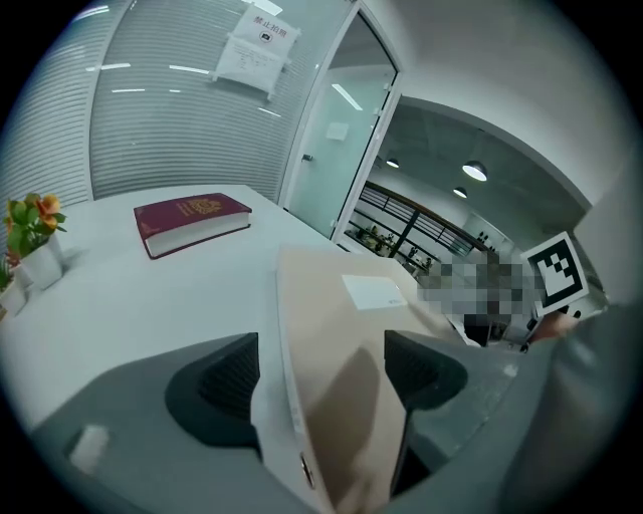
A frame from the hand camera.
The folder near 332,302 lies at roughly 148 millimetres from the camera.
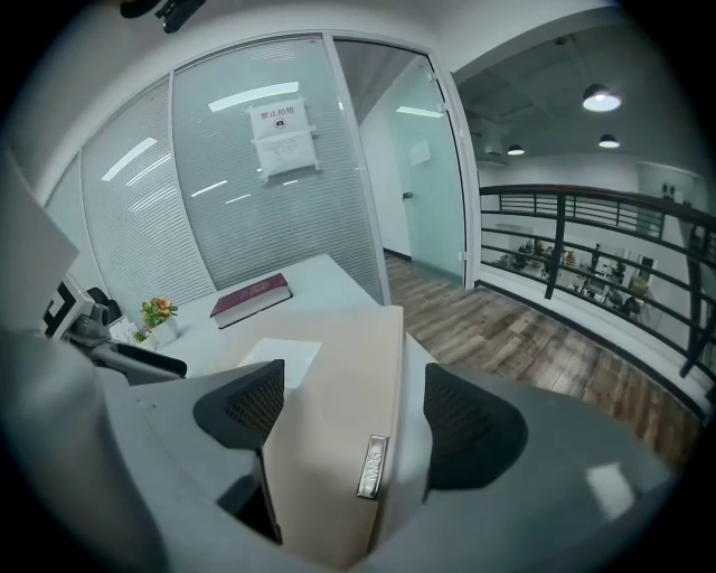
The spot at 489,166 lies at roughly 3354 millimetres from the camera.
